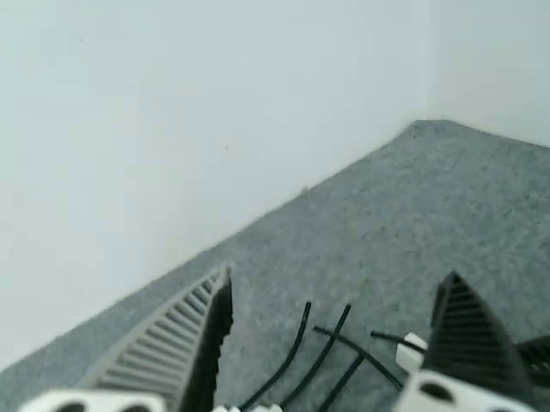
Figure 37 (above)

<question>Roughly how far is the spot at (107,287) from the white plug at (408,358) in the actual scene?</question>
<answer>Best guess: 0.341 metres.</answer>
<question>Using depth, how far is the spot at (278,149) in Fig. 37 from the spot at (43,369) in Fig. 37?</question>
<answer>Somewhere around 0.377 metres.</answer>
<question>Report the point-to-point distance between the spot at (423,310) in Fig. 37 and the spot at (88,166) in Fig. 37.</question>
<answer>About 0.371 metres, straight-line.</answer>
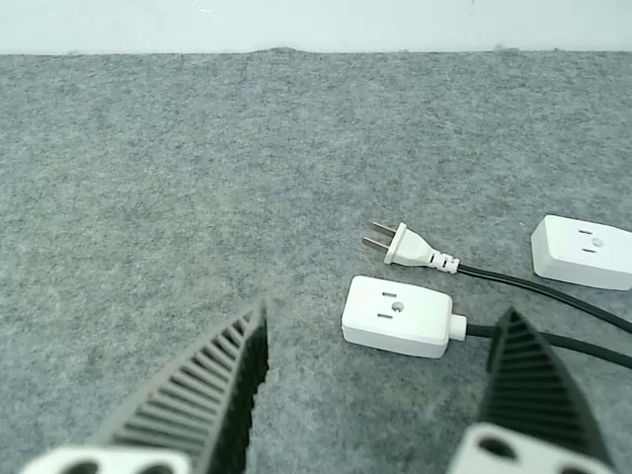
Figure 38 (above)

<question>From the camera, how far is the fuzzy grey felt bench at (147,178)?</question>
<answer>Close to 0.308 metres.</answer>
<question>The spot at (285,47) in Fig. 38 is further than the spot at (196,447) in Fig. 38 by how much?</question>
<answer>That's about 0.323 metres.</answer>
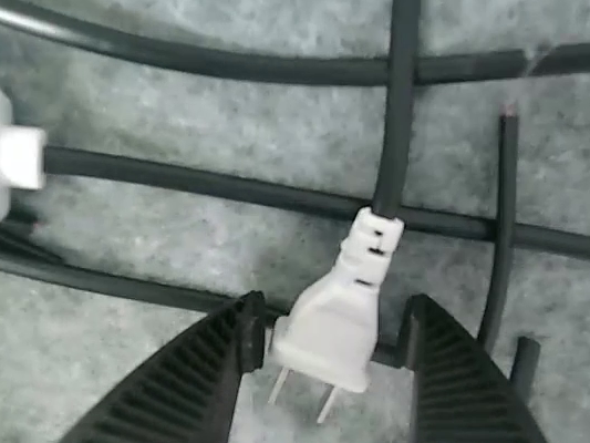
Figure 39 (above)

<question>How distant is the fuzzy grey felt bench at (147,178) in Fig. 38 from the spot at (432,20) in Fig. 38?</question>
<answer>About 0.260 metres, straight-line.</answer>
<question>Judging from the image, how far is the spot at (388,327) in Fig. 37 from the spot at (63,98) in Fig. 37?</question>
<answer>It comes to 0.380 metres.</answer>
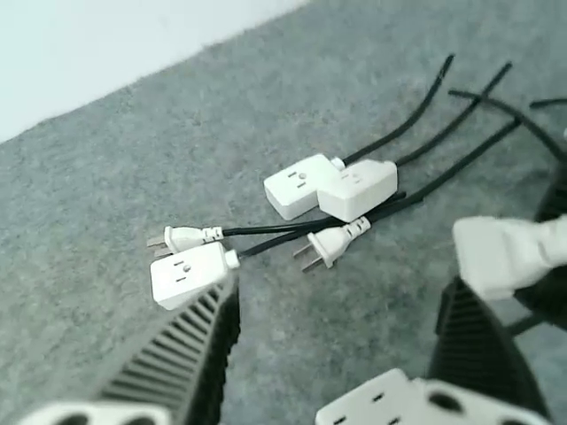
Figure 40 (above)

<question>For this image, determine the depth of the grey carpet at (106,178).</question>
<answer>I'd estimate 0.339 metres.</answer>
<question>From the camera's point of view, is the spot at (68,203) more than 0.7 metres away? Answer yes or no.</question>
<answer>no</answer>
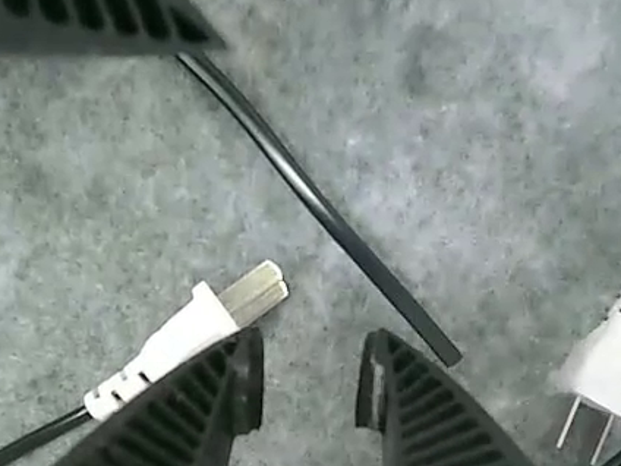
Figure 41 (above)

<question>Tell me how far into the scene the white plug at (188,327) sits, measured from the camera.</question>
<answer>About 0.155 metres from the camera.</answer>
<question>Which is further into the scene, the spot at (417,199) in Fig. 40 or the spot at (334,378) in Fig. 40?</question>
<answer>The farther one is the spot at (417,199) in Fig. 40.</answer>
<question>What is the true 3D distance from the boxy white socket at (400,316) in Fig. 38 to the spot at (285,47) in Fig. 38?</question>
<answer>Just about 0.288 metres.</answer>
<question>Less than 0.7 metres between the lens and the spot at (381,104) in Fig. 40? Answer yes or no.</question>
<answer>yes</answer>
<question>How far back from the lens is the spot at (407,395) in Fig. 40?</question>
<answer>Close to 0.187 metres.</answer>
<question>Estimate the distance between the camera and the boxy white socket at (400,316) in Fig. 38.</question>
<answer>I'd estimate 0.214 metres.</answer>
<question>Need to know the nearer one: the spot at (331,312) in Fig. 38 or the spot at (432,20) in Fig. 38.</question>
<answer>The spot at (331,312) in Fig. 38 is nearer the lens.</answer>
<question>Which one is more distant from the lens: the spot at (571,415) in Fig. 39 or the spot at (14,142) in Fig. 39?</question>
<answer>That would be the spot at (571,415) in Fig. 39.</answer>
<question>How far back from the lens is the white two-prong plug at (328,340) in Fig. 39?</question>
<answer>The camera is 0.106 metres from the white two-prong plug at (328,340) in Fig. 39.</answer>
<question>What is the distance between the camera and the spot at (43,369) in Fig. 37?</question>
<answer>Roughly 0.409 metres from the viewpoint.</answer>
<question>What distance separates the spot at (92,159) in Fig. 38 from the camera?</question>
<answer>The depth is 0.321 metres.</answer>
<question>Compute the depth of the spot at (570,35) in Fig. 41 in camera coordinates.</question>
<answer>Looks like 0.178 metres.</answer>
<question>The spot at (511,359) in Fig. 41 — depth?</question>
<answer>I'd estimate 0.178 metres.</answer>
